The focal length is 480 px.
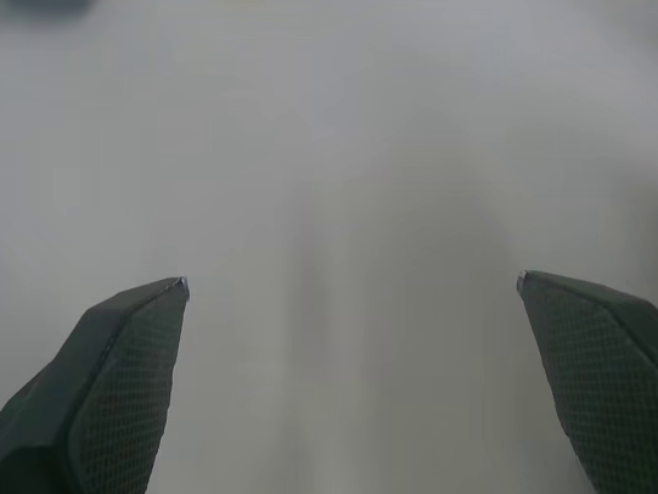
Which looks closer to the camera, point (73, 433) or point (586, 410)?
point (73, 433)

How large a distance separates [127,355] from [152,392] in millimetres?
13

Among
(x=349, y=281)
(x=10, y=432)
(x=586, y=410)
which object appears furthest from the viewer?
(x=349, y=281)

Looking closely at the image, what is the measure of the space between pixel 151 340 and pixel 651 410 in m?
0.07

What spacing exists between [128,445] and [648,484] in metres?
0.07

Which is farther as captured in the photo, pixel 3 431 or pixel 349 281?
pixel 349 281

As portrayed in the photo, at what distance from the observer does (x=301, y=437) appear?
15.9 centimetres

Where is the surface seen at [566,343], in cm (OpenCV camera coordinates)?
(4.2, 1.7, 8.4)

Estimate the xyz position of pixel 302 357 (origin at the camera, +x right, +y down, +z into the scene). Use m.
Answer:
(-0.011, 0.043, 0.186)

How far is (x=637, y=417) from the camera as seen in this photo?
6.6 cm

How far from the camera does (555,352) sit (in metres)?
0.09

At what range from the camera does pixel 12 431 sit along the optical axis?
2.13 inches

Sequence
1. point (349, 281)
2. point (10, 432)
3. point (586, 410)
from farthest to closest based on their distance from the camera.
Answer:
1. point (349, 281)
2. point (586, 410)
3. point (10, 432)

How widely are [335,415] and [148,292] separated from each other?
0.10 m

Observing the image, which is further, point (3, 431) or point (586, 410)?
point (586, 410)

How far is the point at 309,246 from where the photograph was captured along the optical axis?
23.0cm

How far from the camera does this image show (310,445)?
0.516 ft

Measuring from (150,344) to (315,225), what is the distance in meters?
0.17

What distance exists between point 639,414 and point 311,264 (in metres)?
0.17

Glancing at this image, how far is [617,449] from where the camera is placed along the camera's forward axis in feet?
0.23

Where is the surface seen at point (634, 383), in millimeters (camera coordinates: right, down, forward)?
(43, 19, 67)

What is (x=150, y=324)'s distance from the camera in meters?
0.08

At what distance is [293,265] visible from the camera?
220 mm
